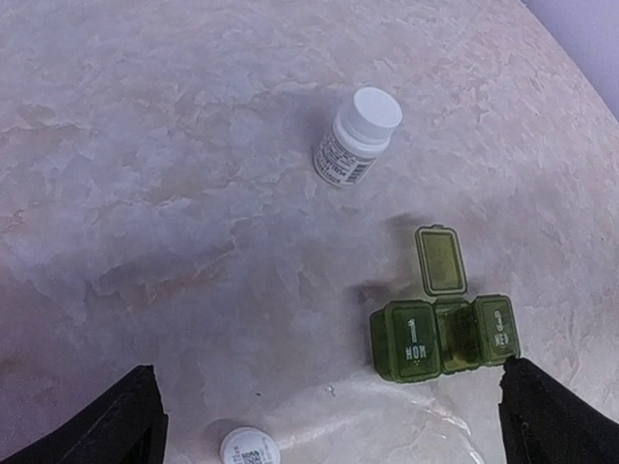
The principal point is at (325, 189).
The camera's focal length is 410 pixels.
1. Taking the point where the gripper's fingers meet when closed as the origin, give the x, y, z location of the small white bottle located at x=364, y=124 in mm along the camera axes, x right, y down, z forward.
[18, -84, 111]
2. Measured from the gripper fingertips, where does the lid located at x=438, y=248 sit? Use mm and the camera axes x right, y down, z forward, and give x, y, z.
[63, -17, 131]
